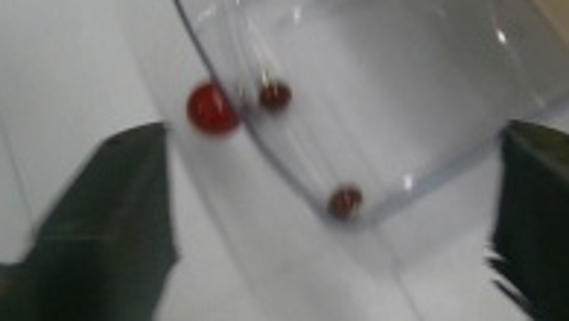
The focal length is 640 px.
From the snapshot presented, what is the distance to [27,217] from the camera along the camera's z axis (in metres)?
0.200

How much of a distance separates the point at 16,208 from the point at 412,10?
150 mm

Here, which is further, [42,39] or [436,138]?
[42,39]

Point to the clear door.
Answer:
(392,59)

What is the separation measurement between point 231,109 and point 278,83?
3.9 cm

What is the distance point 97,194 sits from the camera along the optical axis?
78 mm

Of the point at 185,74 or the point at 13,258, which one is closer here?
the point at 13,258

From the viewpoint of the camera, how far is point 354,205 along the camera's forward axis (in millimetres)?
190

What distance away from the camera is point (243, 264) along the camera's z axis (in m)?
0.188

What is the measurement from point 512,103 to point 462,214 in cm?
4.3

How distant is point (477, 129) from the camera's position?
7.91 inches

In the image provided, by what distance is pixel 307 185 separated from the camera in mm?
197

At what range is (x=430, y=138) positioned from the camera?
0.201 m

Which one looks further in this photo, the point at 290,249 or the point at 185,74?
the point at 185,74

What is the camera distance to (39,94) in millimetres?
221

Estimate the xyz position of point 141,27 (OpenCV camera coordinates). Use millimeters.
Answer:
(-52, -49, 231)

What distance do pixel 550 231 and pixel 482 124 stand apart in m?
0.121

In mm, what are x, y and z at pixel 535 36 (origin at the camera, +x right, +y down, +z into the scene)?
(85, -42, 215)
